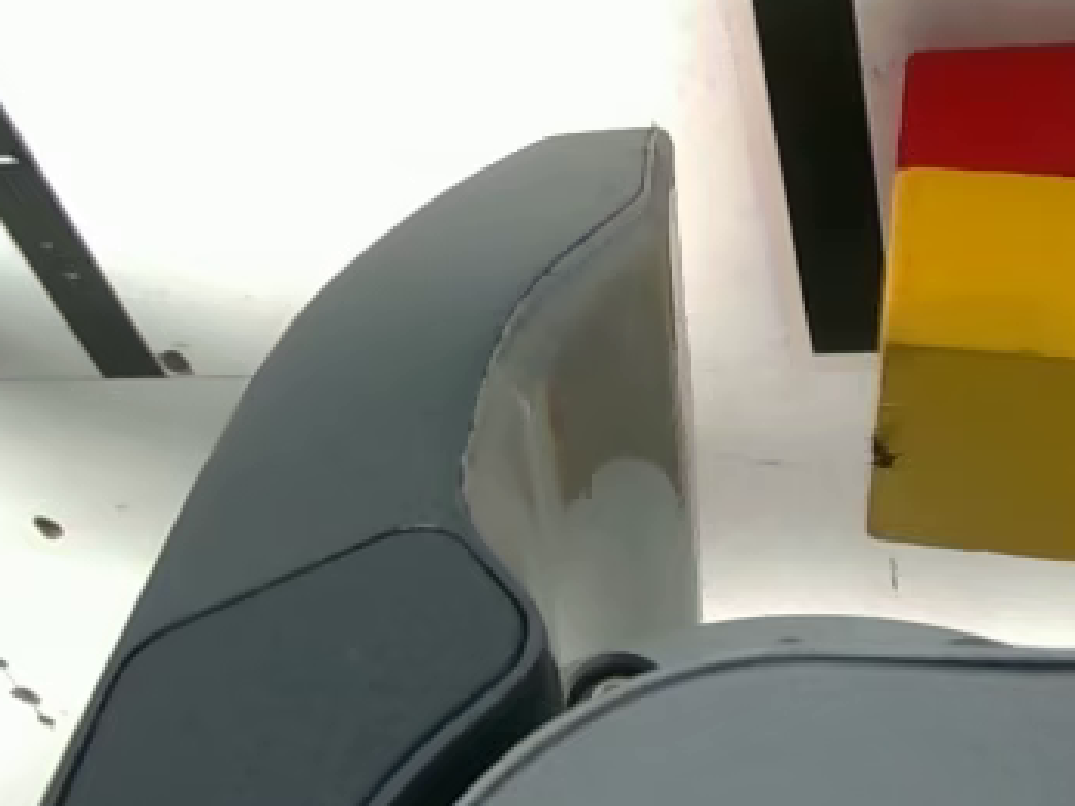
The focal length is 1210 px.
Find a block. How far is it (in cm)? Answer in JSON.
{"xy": [1042, 342], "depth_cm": 15.4}
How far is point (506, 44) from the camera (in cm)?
23.3
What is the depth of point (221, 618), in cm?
7.1
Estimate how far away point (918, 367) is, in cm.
15.8
